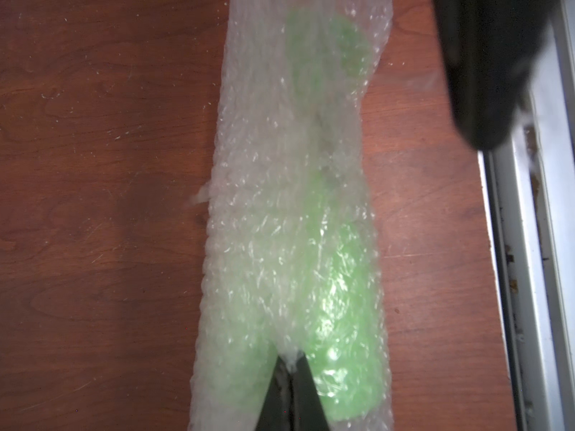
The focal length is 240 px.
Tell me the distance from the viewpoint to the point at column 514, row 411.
about 15.7 cm
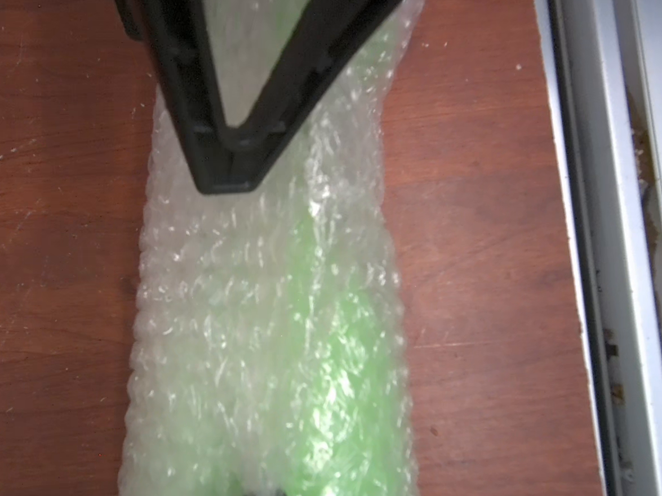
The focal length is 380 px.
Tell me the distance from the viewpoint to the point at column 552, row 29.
about 21.4 cm
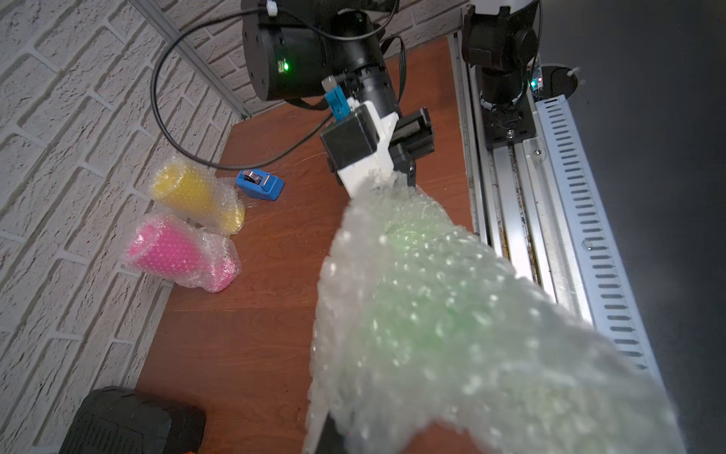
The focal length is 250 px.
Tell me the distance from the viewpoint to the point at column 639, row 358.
about 25.7 cm
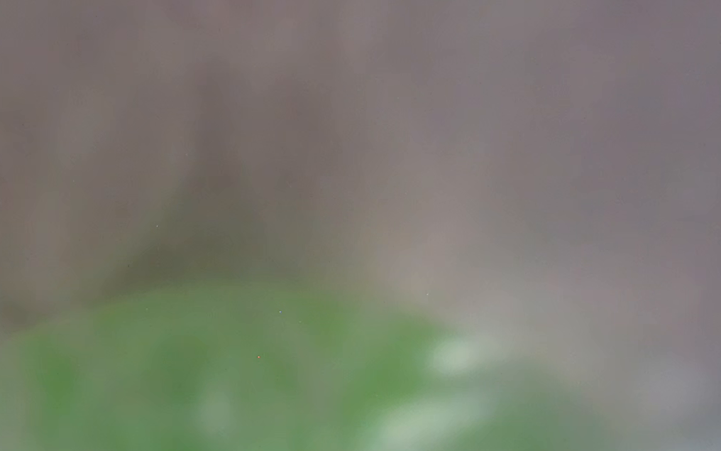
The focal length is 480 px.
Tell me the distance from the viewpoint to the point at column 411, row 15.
about 10.2 cm
